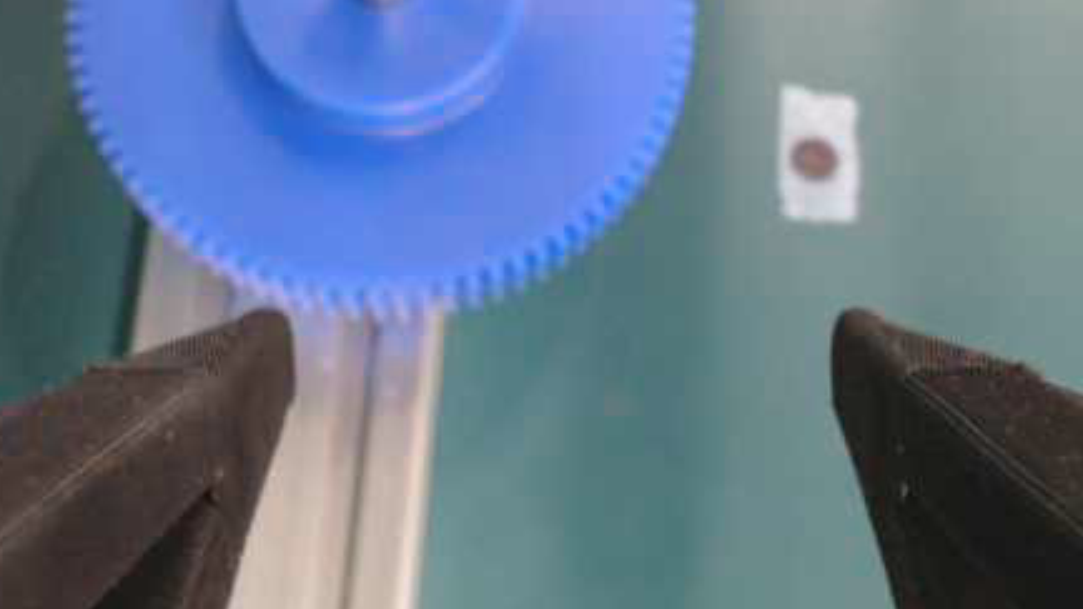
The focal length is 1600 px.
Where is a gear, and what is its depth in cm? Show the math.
Position in the image: (412, 156)
Endpoints: (68, 28), (693, 28)
Size in the image = 693 - 68 = 625 px
Physical size: about 12.1 cm
Distance = focal length * physical size / size in the image = 1600 * 12.1 / 625 = 31.0 cm
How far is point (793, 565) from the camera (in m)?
0.336
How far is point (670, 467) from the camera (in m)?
0.340
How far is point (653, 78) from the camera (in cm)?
31.1
